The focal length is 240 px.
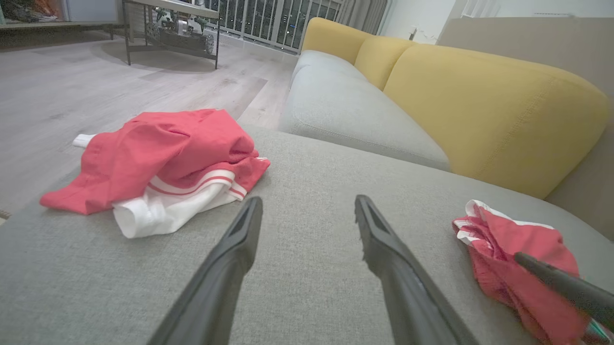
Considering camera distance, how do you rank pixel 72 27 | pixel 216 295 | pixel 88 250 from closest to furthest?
pixel 216 295
pixel 88 250
pixel 72 27

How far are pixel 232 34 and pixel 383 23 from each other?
196.3cm

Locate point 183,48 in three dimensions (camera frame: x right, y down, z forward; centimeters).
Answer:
(-115.4, -110.6, 216.2)

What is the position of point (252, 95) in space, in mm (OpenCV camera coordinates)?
(-388, -511, 1701)

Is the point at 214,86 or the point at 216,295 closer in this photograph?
the point at 216,295

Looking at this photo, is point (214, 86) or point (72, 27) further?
point (72, 27)

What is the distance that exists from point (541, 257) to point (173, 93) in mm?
1621

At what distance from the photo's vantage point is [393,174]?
1.391 feet

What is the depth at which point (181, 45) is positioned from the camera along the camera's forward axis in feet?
7.193

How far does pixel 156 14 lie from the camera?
2.137 metres

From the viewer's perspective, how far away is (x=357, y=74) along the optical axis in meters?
1.636

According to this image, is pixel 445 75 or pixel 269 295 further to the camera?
pixel 445 75

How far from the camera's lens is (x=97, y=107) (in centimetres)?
104.4

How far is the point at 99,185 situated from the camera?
0.791 feet

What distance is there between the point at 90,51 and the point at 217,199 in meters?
2.132

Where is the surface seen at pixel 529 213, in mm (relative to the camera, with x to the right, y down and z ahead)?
(444, 95, 448)

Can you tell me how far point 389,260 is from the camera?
0.072 m

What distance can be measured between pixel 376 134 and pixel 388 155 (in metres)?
0.070

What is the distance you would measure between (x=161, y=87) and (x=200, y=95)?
0.224 metres

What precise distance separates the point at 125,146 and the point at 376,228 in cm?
25.6

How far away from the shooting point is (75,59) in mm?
1419

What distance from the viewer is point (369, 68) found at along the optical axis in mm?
1833

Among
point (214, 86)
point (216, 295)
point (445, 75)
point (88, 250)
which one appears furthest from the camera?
point (214, 86)
